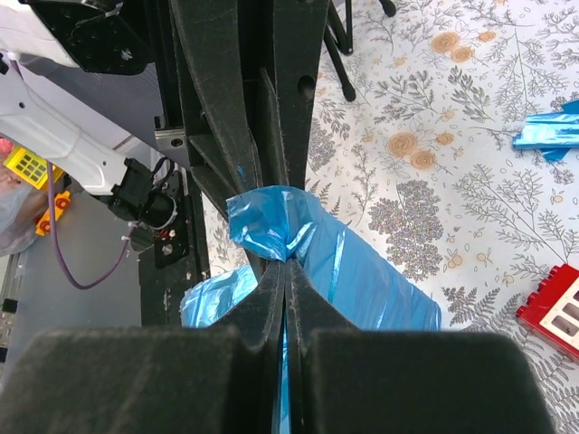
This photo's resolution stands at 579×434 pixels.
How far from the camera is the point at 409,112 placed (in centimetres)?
50.0

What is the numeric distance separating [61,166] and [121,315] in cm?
27.0

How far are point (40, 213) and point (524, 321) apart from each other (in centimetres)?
97.0

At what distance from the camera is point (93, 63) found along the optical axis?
243mm

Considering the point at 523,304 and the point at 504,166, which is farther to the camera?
the point at 504,166

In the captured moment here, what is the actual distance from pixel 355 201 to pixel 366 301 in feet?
0.999

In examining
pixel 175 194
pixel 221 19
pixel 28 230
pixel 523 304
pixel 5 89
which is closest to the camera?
pixel 221 19

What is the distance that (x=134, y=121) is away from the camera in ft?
1.720

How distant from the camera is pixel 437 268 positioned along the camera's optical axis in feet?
1.293

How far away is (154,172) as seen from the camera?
0.622 meters

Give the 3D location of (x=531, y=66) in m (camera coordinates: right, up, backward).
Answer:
(0.304, 0.194, -0.441)

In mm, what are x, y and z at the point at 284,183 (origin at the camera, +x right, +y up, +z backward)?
(-2, 15, -146)

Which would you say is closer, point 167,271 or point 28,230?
point 167,271

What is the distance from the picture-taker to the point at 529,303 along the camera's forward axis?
12.75 inches

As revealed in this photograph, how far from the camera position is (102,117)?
80.8 cm

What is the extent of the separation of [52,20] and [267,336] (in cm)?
25.4

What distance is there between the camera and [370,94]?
0.549 metres
